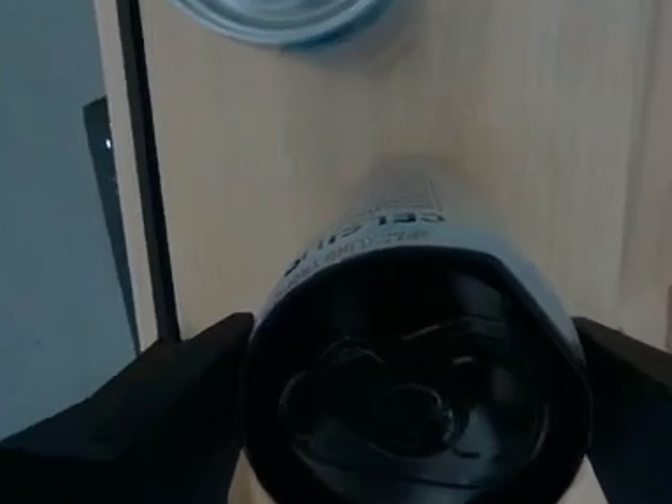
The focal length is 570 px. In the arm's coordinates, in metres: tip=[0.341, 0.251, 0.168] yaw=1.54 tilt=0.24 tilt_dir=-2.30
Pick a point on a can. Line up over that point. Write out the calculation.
Can: pixel (416, 390)
Where the gripper would land: (425, 347)
Error right in the picture ≈ 0.001 m
Error up in the picture ≈ 0.002 m
Picture right, in the arm's axes = (cos(yaw), sin(yaw)) = (cos(1.54), sin(1.54)) = (0.031, 1.000)
Picture up, in the arm's axes = (-sin(yaw), cos(yaw)) = (-1.000, 0.031)
Move = error right × picture right + error up × picture up = 0.001 × (0.031, 1.000) + 0.002 × (-1.000, 0.031) = (-0.002, 0.001) m
New position = tip + move = (0.341, 0.251) + (-0.002, 0.001) = (0.339, 0.252) m
Distance to move = √((-0.002)² + 0.001²) = 0.002 m
Lined up to begin with (within 0.02 m)? 0.002 < 0.02, so yes
